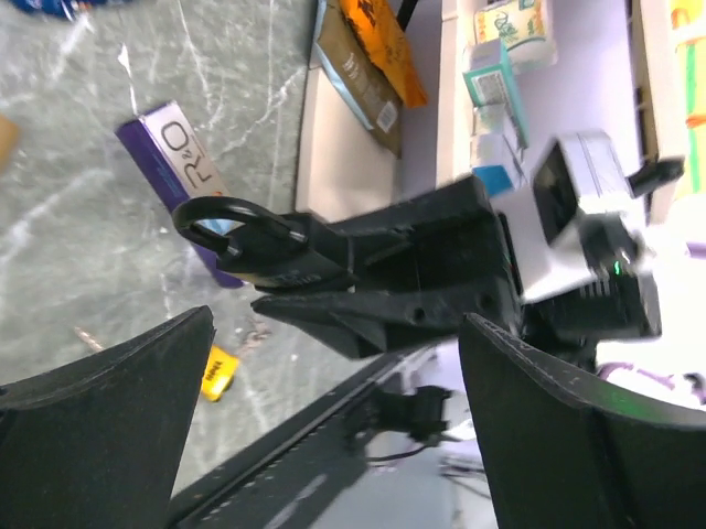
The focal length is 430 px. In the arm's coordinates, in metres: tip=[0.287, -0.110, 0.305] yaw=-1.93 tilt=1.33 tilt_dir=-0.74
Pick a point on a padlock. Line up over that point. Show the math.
Padlock: at (258, 247)
Where the gripper would land: (6, 340)
Gap right in the image ≈ 0.005 m
Gap up in the image ≈ 0.034 m
Image right, in the arm's axes = (cos(yaw), sin(yaw)) = (cos(-1.93), sin(-1.93)) = (-0.352, -0.936)
Image up, in the arm's axes = (-sin(yaw), cos(yaw)) = (0.936, -0.352)
Move = gap right × image right + gap up × image up = 0.005 × (-0.352, -0.936) + 0.034 × (0.936, -0.352) = (0.030, -0.017) m
Target = tip + move = (0.287, -0.110) + (0.030, -0.017) = (0.317, -0.127) m
Distance to move = √(0.030² + (-0.017)²) = 0.034 m
Lined up before moving (within 0.02 m)? 0.034 ≥ 0.02, so no
